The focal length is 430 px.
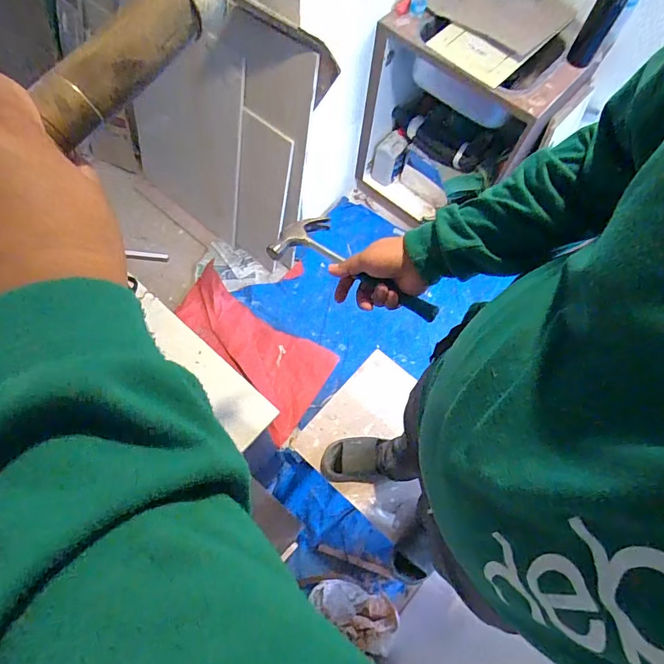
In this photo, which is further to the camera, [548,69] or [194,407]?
[548,69]

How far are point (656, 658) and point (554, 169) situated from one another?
15.37 inches

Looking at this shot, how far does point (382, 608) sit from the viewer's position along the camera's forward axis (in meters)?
1.388

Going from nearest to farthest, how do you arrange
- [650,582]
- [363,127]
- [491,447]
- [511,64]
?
[650,582] → [491,447] → [511,64] → [363,127]

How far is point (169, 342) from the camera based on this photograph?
3.279 feet

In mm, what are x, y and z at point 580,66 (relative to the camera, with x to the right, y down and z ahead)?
(858, -916, 1489)

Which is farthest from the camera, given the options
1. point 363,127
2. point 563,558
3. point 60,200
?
point 363,127

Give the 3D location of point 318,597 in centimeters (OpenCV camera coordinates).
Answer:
(-4.6, 89.4, 145.3)

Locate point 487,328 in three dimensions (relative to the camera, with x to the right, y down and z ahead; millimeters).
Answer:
(130, -3, 363)

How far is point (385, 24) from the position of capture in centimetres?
149.0

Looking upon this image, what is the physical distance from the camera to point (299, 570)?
5.138ft

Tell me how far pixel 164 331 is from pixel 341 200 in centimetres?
143.3

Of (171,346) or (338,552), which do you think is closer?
(171,346)

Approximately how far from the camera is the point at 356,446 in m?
1.244

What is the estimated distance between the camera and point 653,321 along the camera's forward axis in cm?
20.6

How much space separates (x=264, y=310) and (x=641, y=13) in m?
1.757

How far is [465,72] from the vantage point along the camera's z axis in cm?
144.5

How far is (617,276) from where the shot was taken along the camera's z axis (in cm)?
23.2

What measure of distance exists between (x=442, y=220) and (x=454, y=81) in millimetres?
1224

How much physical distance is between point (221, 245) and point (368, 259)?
1.715 metres

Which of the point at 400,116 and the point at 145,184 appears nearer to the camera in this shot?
the point at 400,116

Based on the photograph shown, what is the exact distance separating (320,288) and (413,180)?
2.221 feet

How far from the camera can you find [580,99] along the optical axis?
162.9 cm
